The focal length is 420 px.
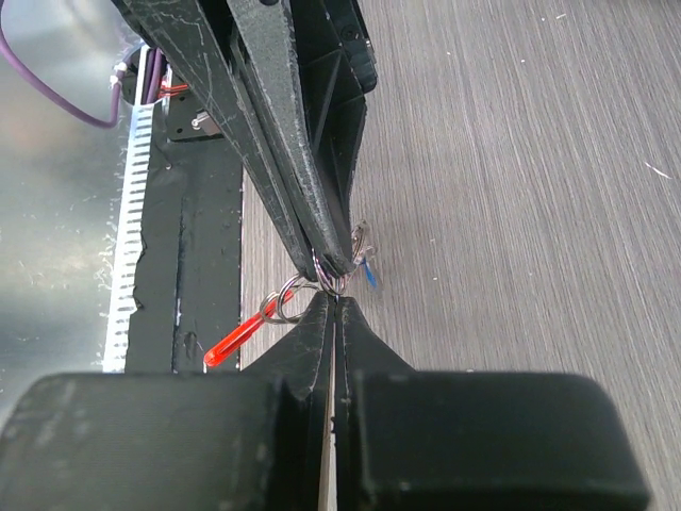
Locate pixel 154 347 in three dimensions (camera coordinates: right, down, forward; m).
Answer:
(-0.166, 0.082, 0.368)

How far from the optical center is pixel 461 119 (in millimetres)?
397

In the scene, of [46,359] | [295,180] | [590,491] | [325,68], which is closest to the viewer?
[590,491]

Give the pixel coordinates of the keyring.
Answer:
[319, 280]

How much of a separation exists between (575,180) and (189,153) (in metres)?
0.368

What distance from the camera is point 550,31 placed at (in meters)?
0.413

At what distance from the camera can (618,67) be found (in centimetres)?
39.1

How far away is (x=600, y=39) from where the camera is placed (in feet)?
1.320

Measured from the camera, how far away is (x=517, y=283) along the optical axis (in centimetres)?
34.3

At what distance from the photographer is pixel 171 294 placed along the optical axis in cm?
38.1

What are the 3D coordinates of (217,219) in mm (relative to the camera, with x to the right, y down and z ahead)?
(-119, -34, 399)

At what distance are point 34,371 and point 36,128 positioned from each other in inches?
10.68

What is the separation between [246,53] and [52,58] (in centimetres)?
53.1

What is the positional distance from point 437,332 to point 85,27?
54.9 cm

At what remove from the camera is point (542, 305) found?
336mm

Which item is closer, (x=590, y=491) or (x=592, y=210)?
(x=590, y=491)

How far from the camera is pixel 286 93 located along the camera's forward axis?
4.57 inches

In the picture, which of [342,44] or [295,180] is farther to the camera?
[342,44]
